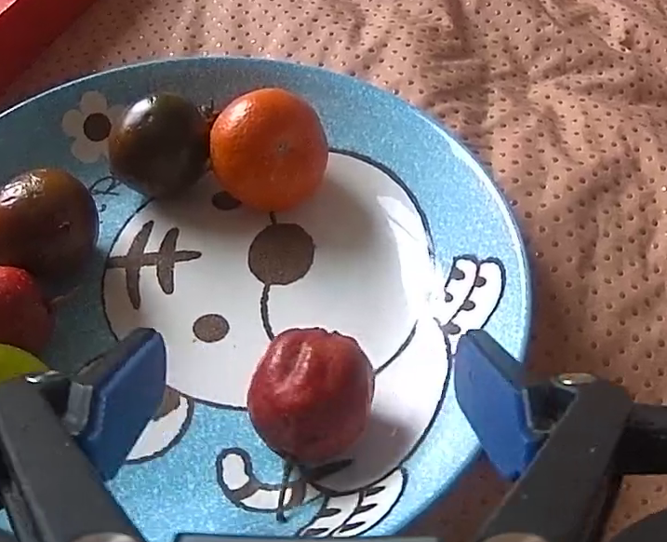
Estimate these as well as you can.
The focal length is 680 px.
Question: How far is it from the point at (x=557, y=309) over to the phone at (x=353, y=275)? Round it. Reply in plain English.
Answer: There isn't a phone in this view.

